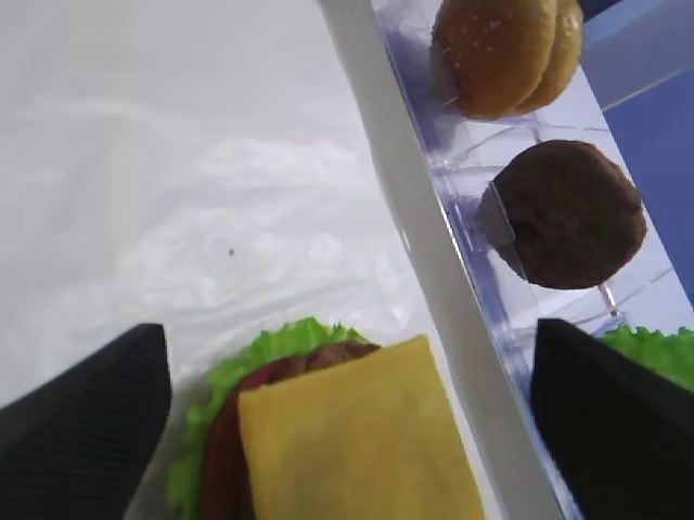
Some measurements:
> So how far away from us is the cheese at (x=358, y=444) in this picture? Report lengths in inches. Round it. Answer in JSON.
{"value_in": 7}
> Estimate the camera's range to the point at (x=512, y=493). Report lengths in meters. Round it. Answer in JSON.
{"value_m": 0.27}
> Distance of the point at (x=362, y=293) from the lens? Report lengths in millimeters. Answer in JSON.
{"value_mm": 257}
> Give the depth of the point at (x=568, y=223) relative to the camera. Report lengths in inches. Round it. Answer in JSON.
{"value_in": 12}
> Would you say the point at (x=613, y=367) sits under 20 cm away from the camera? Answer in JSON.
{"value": true}
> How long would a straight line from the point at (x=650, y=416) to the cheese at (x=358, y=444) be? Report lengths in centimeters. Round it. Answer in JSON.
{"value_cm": 11}
